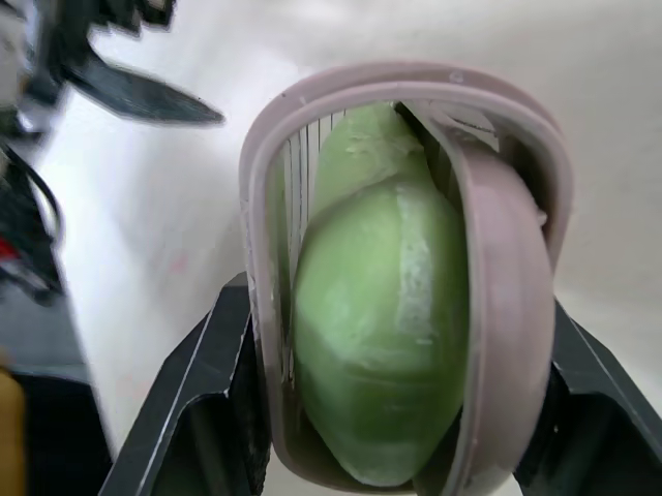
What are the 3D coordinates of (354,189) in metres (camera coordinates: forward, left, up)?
(0.065, -0.003, 0.009)

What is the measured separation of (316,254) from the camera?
0.202ft

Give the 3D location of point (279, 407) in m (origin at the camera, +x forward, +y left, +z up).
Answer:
(0.065, 0.009, -0.026)

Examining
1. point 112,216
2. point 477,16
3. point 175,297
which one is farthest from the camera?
point 112,216

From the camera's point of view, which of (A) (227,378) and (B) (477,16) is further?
(B) (477,16)

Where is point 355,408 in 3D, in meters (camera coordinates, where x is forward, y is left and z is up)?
(0.057, -0.003, -0.023)

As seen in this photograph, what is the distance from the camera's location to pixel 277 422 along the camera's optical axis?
0.07 metres

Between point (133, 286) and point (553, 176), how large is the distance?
31.3cm

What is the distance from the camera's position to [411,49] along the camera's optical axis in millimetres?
185

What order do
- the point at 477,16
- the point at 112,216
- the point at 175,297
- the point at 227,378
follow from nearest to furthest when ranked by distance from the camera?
1. the point at 227,378
2. the point at 477,16
3. the point at 175,297
4. the point at 112,216

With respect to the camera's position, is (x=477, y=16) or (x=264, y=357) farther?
(x=477, y=16)

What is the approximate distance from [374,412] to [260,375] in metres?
0.02

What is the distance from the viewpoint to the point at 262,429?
0.07m

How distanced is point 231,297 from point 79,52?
0.15 m

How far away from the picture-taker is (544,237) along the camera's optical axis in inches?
2.59

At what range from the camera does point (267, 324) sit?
0.201ft

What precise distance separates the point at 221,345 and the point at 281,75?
22.1 cm

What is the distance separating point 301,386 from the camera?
0.206 ft

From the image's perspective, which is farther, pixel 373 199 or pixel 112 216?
pixel 112 216

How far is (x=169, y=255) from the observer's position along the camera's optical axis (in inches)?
11.14

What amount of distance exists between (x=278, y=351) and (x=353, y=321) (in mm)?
15

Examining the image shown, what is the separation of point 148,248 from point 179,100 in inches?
7.67

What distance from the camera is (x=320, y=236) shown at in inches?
2.49
